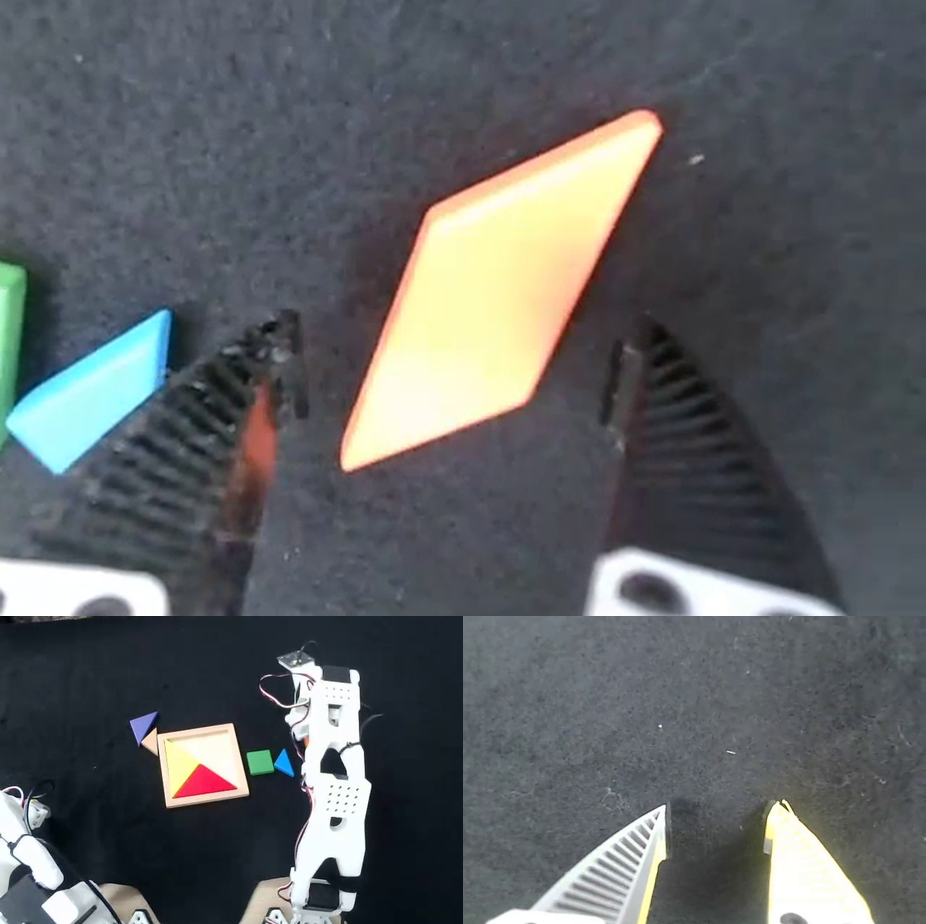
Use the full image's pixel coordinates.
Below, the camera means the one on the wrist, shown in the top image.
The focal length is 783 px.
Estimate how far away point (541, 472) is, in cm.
14.9
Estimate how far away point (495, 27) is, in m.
0.114
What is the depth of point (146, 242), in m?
0.130
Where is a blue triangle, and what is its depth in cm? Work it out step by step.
Position in the image: (95, 389)
Endpoints: (29, 447), (171, 321)
Apparent size = sqrt((171 - 29)^2 + (447 - 321)^2) = 190 px
Actual size ≈ 3.4 cm
Depth = focal length * actual size / apparent size = 783 * 3.4 / 190 = 14.0 cm
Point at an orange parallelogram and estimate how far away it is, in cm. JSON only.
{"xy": [504, 284], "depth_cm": 12.6}
